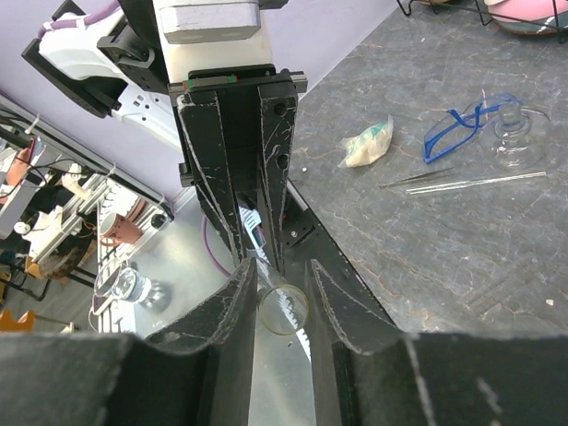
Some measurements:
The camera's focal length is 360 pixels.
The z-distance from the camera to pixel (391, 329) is 3.0 inches.
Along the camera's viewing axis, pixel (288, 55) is 32.3 inches out.
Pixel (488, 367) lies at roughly 1.2 inches from the camera.
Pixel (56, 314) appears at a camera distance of 111.8 inches.
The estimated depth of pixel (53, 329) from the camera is 102.1 inches.
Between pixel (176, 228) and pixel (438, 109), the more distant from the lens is pixel (176, 228).
